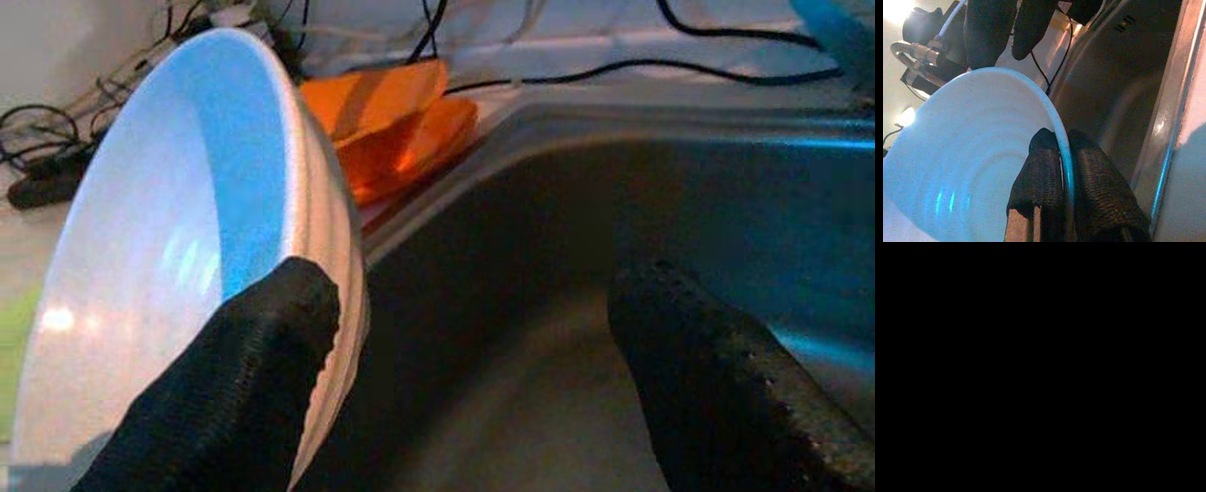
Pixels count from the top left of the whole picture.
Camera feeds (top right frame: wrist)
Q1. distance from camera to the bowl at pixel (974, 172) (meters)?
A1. 0.169 m

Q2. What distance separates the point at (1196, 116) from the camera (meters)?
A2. 0.121 m

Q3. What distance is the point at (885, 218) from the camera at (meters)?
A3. 0.154 m

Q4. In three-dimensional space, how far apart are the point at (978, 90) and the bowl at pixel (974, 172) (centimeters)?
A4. 7.0 cm

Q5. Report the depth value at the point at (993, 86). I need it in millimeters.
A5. 133 mm

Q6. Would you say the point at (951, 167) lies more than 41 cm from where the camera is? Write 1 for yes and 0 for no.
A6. 0

